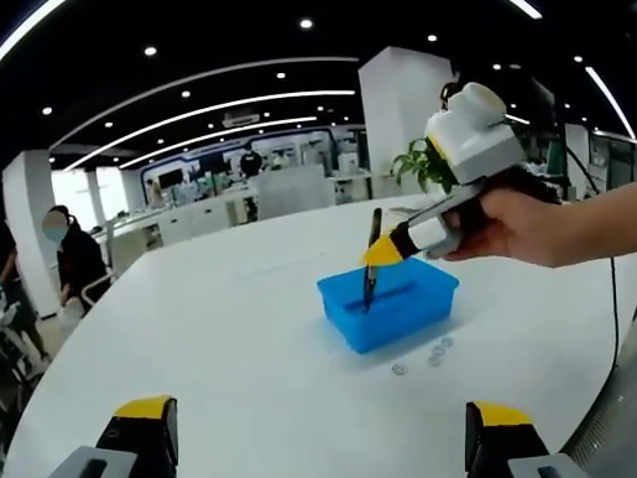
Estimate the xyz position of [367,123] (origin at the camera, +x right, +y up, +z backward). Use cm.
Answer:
(70.1, 170.4, -350.9)

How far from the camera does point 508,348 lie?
240mm

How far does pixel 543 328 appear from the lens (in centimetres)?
25.1

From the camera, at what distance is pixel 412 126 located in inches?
109.30

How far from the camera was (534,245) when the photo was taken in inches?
6.29

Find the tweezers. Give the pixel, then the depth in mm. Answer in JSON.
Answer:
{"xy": [370, 270], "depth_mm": 267}

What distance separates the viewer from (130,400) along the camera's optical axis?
232 millimetres

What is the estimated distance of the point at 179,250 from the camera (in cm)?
89.8

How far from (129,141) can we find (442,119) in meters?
6.02

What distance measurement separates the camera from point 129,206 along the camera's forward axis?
14.628 feet

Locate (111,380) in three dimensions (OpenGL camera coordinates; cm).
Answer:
(-32.5, -20.3, -26.5)

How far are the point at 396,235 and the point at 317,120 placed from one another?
214.03 inches

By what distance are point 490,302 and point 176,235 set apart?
278.6cm

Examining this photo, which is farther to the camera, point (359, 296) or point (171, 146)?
point (171, 146)

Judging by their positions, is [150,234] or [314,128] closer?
[150,234]

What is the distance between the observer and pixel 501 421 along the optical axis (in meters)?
0.06

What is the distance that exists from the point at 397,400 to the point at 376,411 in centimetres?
2.5

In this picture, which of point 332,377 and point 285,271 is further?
point 285,271
